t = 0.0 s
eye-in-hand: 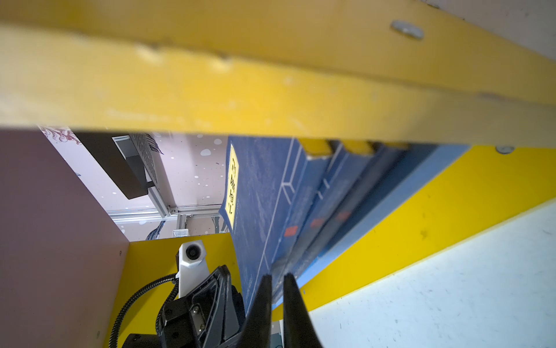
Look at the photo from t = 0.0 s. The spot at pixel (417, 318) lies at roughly 20.3 centimetres from the camera.
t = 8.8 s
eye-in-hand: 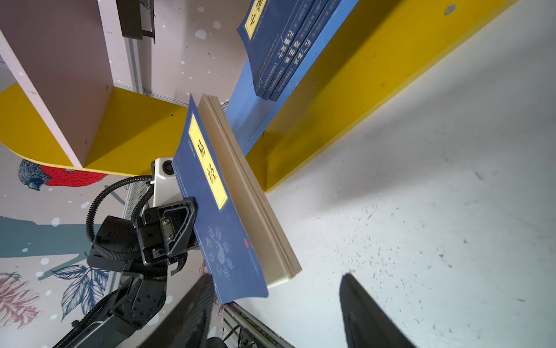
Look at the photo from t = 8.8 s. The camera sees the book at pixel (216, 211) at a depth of 20.2 centimetres.
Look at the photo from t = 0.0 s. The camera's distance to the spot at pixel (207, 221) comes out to 85.7 centimetres.
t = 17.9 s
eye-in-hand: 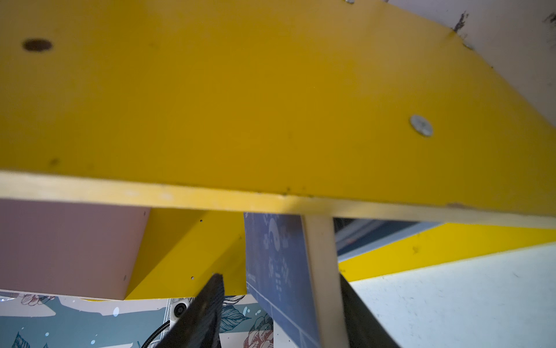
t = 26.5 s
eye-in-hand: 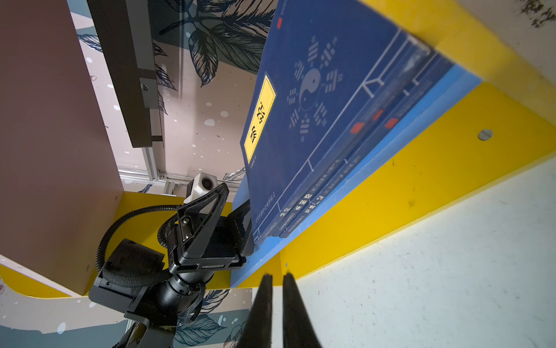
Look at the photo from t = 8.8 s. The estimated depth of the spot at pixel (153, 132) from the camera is 45.6 centimetres.
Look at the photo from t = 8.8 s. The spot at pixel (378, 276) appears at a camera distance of 25.0 centimetres.
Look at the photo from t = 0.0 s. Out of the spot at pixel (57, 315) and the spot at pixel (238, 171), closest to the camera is the spot at pixel (238, 171).
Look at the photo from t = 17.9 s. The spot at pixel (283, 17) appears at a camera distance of 10.6 centimetres.
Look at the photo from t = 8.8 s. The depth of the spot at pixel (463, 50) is 20.6 centimetres.
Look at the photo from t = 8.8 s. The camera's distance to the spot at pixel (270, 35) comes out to 21.7 centimetres.
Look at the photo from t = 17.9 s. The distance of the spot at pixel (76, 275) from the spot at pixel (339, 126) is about 37.0 centimetres.
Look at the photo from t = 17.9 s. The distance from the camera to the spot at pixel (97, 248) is 29.6 centimetres.
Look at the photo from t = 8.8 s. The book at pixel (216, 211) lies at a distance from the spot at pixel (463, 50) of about 30.3 centimetres.
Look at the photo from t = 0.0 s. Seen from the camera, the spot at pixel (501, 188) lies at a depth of 13.4 centimetres.
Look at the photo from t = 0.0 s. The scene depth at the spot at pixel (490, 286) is 14.8 centimetres.
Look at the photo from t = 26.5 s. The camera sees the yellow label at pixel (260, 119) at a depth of 19.6 centimetres.
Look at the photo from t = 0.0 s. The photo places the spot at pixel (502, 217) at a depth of 13.3 centimetres.
